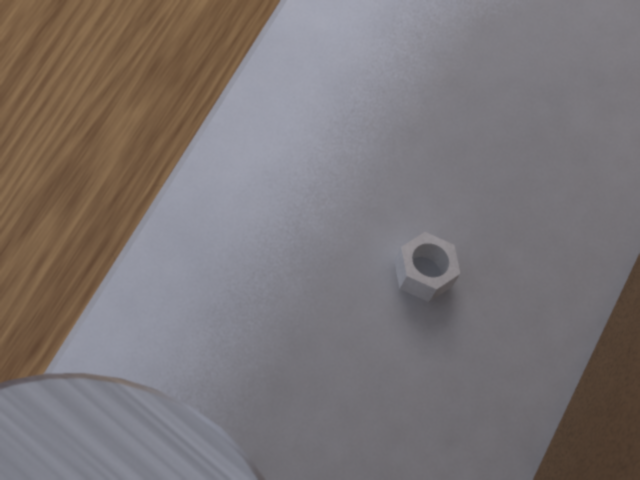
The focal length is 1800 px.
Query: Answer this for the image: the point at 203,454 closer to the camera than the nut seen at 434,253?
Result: yes
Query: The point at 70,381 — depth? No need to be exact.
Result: 0.33 metres
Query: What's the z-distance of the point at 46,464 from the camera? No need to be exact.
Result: 0.32 metres
